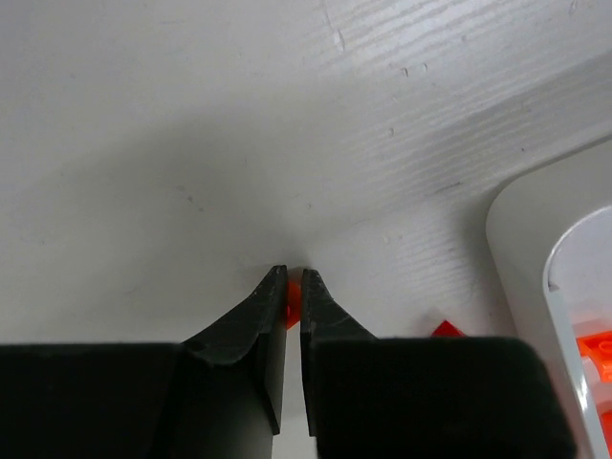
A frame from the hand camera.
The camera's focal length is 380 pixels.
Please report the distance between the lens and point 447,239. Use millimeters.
about 145 mm

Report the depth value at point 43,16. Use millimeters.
about 121 mm

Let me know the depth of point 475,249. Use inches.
about 5.8 in

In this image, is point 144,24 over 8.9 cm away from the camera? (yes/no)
yes

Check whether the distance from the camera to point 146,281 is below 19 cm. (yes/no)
yes

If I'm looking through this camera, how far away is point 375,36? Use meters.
about 0.122 m

